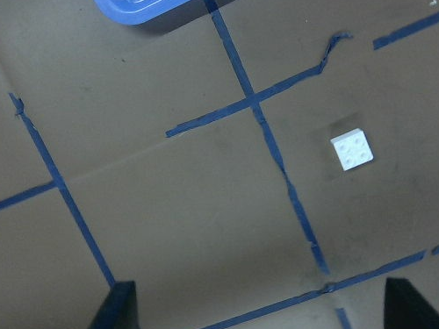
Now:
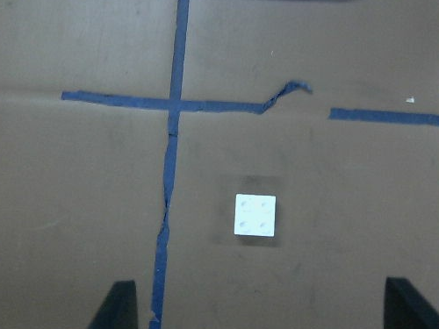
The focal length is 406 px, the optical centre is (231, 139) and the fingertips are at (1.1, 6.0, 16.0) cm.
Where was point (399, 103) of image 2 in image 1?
[425, 9]
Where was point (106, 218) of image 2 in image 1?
[246, 200]
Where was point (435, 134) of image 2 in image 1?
out of view
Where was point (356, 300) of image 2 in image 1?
out of view
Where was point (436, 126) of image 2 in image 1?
out of view
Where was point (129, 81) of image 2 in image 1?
[209, 99]
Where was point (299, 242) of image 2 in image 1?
[391, 151]
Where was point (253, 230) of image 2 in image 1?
[358, 161]
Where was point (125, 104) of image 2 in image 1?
[216, 118]
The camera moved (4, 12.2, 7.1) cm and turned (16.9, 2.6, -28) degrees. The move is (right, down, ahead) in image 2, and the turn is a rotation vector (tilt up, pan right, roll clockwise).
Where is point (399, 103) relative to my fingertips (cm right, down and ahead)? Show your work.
Match in image 1: (425, 9)
Lens distortion: small
Corrected for the turn = (425, 9) rotated by (-16.9, -2.6, 28) degrees = (409, 226)
Disparity in y = 226 - 103 = 123 px
Pixels from centre = 226 - 139 = 87 px
Depth = (focal length * move down - pixels from centre * move ahead) / disparity = (406 * 12.2 - 87 * 7.1) / 123 = (4953.2 - 617.7) / 123 = 4335.5 / 123 = 35.2 cm
Right of the camera = (x - centre x) * depth / focal length = (399 - 231) * 35.2 / 406 = 14.6 cm
Down from the camera = (y - centre y) * depth / focal length = (103 - 139) * 35.2 / 406 = -3.1 cm
From the fingertips = (right, down, depth) - fingertips = (14.6, -3.1, 35.2) - (1.1, 6.0, 16.0) = (13.5, -9.1, 19.2) cm
If I closed now, would that point be between the fingertips? no
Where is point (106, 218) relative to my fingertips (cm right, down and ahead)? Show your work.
Match in image 1: (246, 200)
Lens distortion: small
Corrected for the turn = (246, 200) rotated by (-16.9, -2.6, 28) degrees = (165, 322)
Disparity in y = 322 - 218 = 104 px
Pixels from centre = 322 - 139 = 183 px
Depth = (focal length * move down - pixels from centre * move ahead) / disparity = (406 * 12.2 - 183 * 7.1) / 104 = (4953.2 - 1299.3) / 104 = 3653.9 / 104 = 35.1 cm
Right of the camera = (x - centre x) * depth / focal length = (106 - 231) * 35.1 / 406 = -10.8 cm
Down from the camera = (y - centre y) * depth / focal length = (218 - 139) * 35.1 / 406 = 6.8 cm
From the fingertips = (right, down, depth) - fingertips = (-10.8, 6.8, 35.1) - (1.1, 6.0, 16.0) = (-11.9, 0.8, 19.1) cm
If I closed now, would that point be between the fingertips? no
